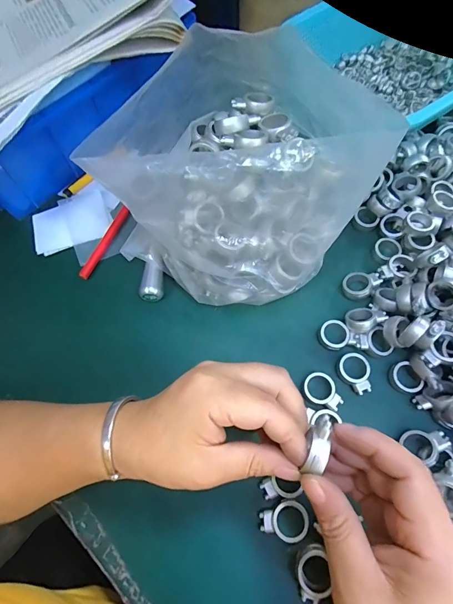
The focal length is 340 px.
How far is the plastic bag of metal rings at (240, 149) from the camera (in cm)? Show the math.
Opposite edges: (299, 37), (126, 258)
Actual span ≈ 22.7 cm
Apparent span = √((299 − 126)² + (258 − 37)²) = 281 px
Depth = focal length × actual span / apparent span = 340 × 22.7 / 281 = 27.5 cm
